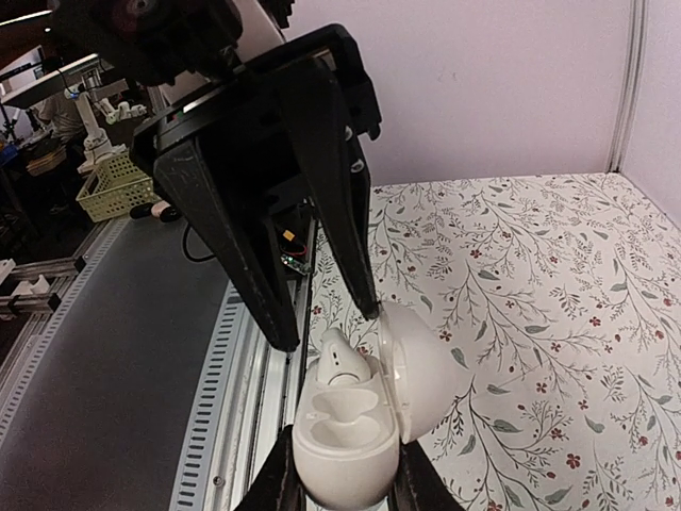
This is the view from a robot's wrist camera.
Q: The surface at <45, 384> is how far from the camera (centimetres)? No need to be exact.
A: 41 cm.
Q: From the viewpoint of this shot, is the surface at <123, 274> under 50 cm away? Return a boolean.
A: False
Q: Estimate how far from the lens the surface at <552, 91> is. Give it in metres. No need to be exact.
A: 0.63 m.
